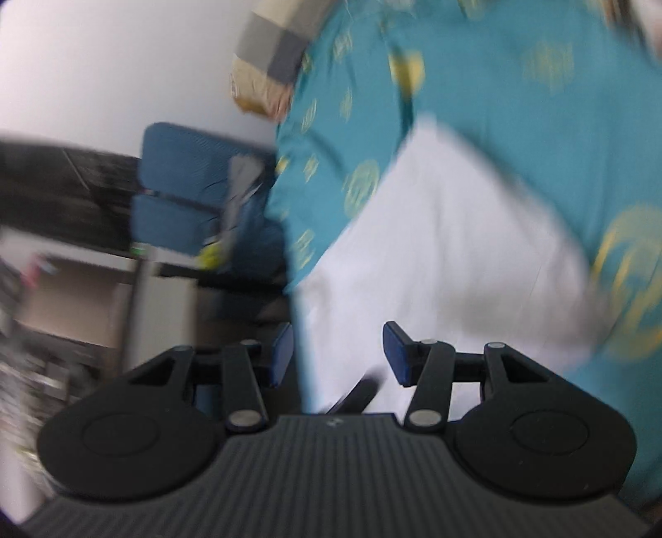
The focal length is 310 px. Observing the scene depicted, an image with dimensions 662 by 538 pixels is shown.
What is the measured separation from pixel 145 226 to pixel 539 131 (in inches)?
67.01

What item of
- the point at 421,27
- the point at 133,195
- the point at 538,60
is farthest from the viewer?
the point at 133,195

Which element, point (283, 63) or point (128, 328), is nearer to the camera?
point (128, 328)

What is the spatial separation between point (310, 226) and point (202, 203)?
1.088 meters

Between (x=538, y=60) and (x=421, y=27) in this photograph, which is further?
(x=421, y=27)

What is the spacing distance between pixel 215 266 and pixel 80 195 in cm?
110.5

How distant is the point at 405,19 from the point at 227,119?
3.399 feet

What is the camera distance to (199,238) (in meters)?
1.463

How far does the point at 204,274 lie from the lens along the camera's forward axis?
0.913 m

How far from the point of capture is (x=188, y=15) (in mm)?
785

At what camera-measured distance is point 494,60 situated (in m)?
0.231

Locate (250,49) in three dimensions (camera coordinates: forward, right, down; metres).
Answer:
(0.801, -0.280, -0.670)

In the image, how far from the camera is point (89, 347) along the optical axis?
4.791 feet

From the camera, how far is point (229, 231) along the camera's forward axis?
45.69 inches

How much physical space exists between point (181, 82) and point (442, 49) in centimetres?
114.8

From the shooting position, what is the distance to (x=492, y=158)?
0.221 m

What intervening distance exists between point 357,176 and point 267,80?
0.645 metres

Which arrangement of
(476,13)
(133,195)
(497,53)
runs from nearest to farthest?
(497,53)
(476,13)
(133,195)

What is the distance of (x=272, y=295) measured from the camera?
3.379 feet

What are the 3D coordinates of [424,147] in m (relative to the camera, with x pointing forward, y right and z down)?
(0.266, 0.082, -0.101)

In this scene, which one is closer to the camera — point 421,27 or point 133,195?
point 421,27

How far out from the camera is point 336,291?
36.1 centimetres

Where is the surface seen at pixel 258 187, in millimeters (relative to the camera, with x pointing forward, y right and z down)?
(1060, -279, -249)
